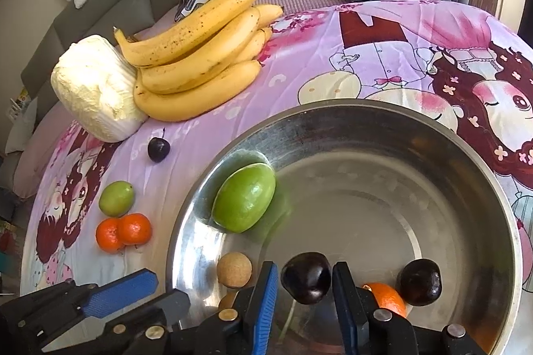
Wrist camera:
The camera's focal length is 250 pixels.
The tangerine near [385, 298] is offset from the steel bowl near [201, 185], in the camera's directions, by 12.2 centimetres to the right, 6.5 centimetres down and 5.9 centimetres back.
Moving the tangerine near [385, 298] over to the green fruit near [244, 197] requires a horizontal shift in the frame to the left.
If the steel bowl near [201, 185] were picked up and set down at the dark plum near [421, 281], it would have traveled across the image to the right.
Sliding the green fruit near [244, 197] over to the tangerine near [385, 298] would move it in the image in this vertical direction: down.
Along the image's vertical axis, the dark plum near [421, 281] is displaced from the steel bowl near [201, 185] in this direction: down.
